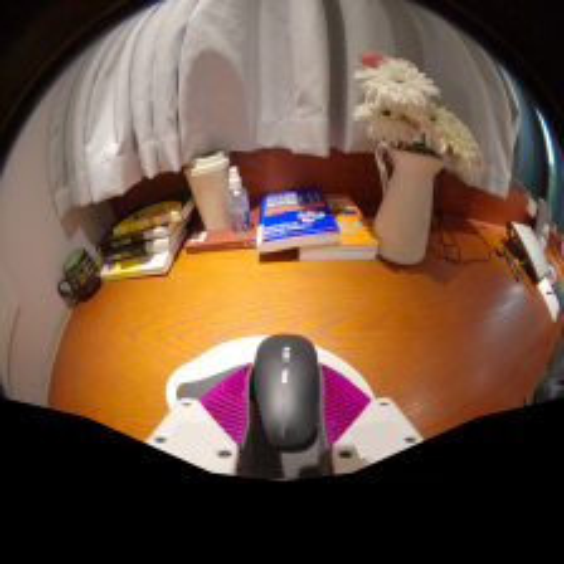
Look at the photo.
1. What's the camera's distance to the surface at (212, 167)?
0.351 meters from the camera.
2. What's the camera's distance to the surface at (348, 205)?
0.480 meters from the camera.
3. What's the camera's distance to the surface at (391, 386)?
0.231 meters from the camera.
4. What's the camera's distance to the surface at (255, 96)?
0.327 meters from the camera.
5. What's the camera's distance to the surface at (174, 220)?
0.394 meters from the camera.
